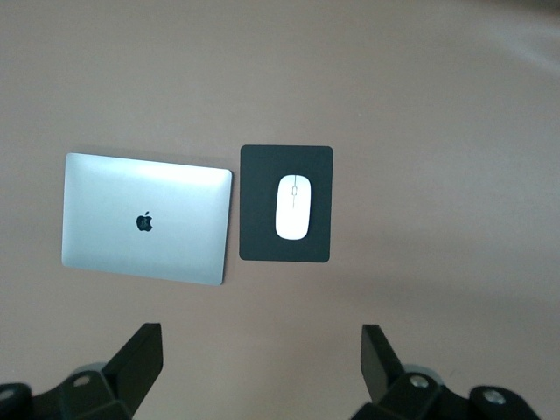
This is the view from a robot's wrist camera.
**Question:** Can you tell me the distance from the gripper's fingers to the white mouse?
**Answer:** 444 millimeters

